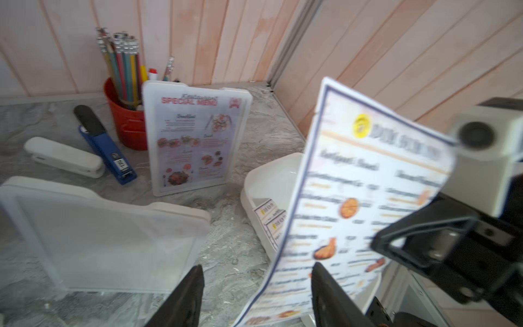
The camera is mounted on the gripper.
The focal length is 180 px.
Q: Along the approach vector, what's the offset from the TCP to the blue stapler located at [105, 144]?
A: Something like 10.0 inches.
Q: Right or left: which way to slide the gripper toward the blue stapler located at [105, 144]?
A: Left, that's it.
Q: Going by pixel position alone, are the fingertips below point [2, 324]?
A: No.
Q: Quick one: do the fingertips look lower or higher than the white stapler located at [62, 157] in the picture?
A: In the picture, the fingertips appear lower than the white stapler located at [62, 157].
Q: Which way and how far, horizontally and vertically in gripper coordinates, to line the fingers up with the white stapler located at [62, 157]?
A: Move 12.8 inches left and 1.4 inches down.
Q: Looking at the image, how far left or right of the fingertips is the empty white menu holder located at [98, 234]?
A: It's 6.2 inches left.
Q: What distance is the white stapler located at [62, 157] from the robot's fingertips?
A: Around 15.5 inches, I'd say.
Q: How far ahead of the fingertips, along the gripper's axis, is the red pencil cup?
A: 10.7 inches from the fingertips.
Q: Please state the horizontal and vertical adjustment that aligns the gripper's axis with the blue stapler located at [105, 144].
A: Move the gripper 10.9 inches left and 1.1 inches down.
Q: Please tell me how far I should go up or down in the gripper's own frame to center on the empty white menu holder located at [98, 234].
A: Move 2.0 inches down.
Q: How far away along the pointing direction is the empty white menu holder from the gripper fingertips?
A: The empty white menu holder: 2.9 inches.
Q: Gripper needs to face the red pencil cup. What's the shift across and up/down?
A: Shift 9.6 inches left and 0.1 inches up.
